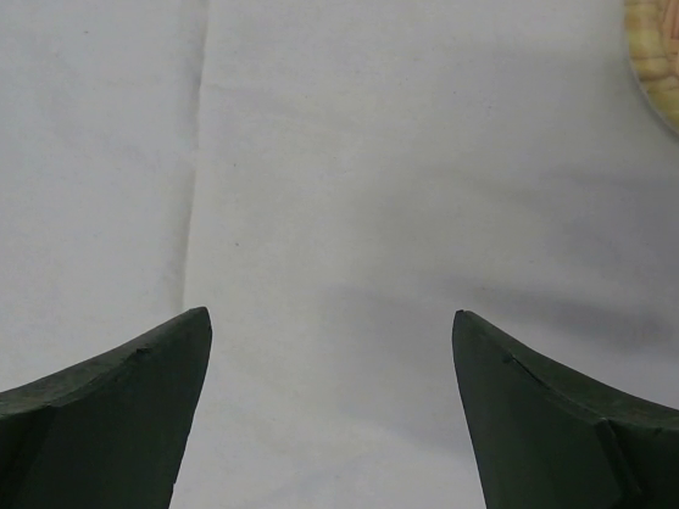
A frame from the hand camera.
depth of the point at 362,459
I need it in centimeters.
around 24.3 centimeters
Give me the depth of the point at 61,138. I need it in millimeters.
around 246 millimeters
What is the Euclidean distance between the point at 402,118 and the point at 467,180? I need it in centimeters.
around 3.8 centimeters
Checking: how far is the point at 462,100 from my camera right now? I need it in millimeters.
around 199 millimeters
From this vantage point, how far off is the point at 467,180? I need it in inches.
around 8.1 inches
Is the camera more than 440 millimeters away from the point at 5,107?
no
